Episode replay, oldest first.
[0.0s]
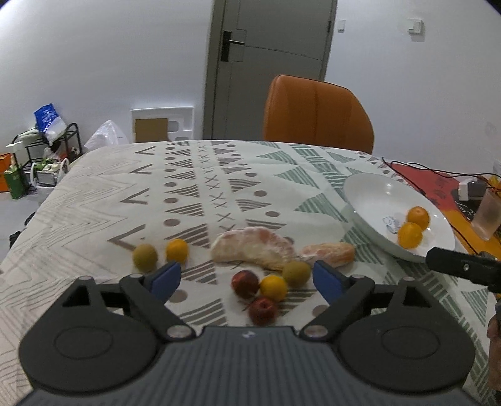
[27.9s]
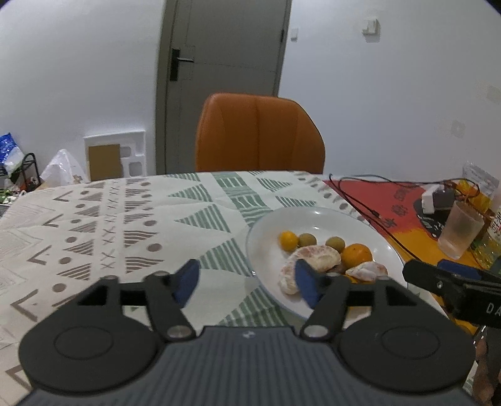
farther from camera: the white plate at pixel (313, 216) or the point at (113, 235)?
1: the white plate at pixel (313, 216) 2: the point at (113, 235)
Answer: 1
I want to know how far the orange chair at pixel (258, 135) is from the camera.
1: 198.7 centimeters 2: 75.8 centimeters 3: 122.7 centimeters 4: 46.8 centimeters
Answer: 2
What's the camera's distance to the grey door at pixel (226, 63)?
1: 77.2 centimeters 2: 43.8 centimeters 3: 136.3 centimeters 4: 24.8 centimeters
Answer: 3
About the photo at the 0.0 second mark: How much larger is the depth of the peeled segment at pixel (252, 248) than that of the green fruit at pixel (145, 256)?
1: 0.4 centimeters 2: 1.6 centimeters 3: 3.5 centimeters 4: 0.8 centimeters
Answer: 3
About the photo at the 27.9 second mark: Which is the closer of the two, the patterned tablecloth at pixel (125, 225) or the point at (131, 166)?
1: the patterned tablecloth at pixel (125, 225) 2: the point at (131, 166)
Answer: 1
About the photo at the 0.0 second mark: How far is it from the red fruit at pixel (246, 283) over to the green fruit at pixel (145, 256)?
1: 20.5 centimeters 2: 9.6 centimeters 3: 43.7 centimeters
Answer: 2
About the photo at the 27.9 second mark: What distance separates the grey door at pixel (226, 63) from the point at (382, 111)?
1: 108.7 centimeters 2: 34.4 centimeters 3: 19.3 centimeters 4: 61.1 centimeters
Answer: 1
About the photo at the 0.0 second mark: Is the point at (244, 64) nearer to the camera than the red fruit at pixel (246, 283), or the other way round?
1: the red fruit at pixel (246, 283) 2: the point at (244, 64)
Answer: 1
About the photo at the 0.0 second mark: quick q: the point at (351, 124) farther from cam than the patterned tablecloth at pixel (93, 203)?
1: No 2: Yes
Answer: 2
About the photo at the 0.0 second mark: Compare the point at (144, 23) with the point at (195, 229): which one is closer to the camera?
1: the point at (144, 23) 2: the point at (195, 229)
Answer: 2
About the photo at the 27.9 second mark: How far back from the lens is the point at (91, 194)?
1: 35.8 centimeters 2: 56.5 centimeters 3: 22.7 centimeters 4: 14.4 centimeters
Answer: 1
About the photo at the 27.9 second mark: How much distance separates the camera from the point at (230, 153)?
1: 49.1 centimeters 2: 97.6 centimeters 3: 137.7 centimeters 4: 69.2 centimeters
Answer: 4
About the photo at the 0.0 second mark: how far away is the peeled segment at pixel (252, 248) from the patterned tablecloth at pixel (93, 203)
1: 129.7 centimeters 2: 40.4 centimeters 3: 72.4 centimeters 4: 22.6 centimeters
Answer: 4
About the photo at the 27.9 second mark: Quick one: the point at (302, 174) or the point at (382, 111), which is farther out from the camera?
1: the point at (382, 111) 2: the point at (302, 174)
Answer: 1
